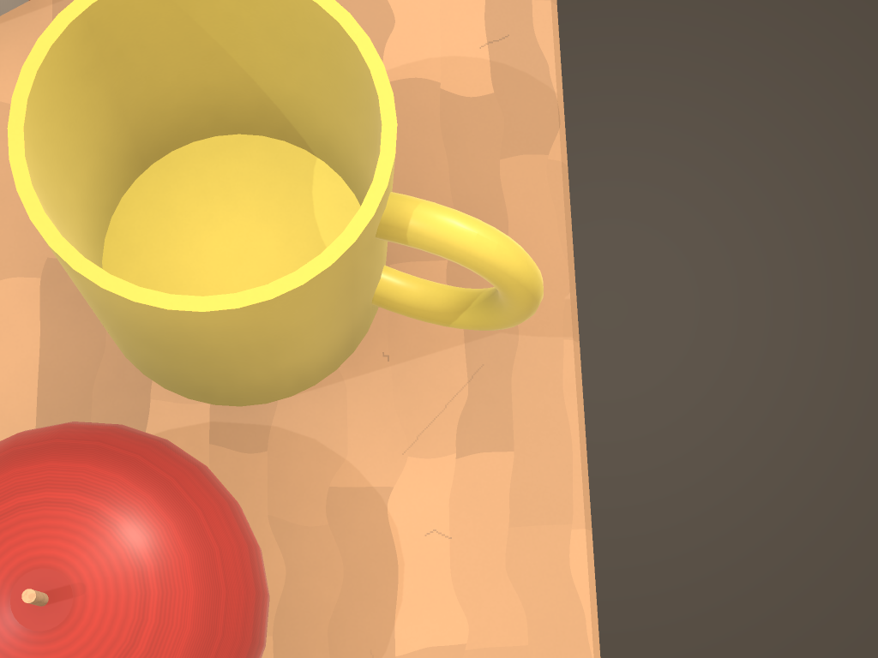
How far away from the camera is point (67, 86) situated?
0.902ft

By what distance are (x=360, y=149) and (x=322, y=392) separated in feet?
0.209

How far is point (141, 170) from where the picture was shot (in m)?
0.340

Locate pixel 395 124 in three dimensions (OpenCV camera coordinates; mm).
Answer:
(-8, -40, 259)

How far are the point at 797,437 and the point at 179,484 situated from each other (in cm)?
85.4

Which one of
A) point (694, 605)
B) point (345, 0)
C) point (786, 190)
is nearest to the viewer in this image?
point (345, 0)

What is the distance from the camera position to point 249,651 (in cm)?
27.1

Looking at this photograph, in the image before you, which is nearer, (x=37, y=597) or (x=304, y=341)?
(x=37, y=597)

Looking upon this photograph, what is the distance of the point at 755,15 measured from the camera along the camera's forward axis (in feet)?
3.755

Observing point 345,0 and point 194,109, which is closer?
point 194,109

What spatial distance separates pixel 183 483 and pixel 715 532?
813mm

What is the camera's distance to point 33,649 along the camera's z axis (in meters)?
0.245

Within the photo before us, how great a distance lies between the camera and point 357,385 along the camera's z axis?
1.100 feet

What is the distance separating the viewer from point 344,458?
0.330 m

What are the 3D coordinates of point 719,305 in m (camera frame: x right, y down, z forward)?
(0.226, -0.019, 1.076)

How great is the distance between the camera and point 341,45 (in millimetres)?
272

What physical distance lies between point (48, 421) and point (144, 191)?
2.46 inches
